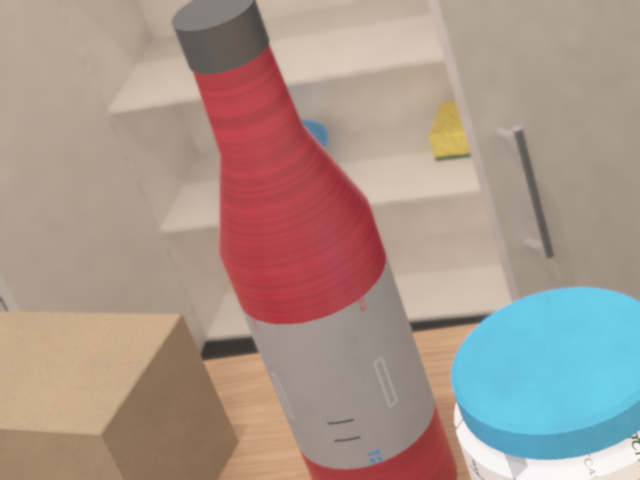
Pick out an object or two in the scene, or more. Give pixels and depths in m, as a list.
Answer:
- bottle (309, 266): 0.504 m

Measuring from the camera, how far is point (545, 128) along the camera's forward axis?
1.457 meters

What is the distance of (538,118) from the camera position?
1.446m

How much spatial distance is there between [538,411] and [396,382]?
0.366ft

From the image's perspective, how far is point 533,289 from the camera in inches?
59.43

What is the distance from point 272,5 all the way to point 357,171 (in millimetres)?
261

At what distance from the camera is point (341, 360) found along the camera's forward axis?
528 mm

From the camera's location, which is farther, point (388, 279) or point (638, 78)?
point (638, 78)

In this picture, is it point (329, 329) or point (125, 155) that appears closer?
point (329, 329)

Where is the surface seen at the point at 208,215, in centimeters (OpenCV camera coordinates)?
(-15.7, -3.5, 197.9)

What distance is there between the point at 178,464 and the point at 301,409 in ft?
0.289

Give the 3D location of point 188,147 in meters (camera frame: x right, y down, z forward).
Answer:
(-0.197, -0.139, 2.106)

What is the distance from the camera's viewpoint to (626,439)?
440 millimetres

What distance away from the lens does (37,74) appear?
67.37 inches

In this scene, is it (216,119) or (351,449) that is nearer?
(216,119)

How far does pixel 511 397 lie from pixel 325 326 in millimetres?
94

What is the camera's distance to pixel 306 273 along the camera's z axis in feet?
1.659

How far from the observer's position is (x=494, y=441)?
17.61 inches
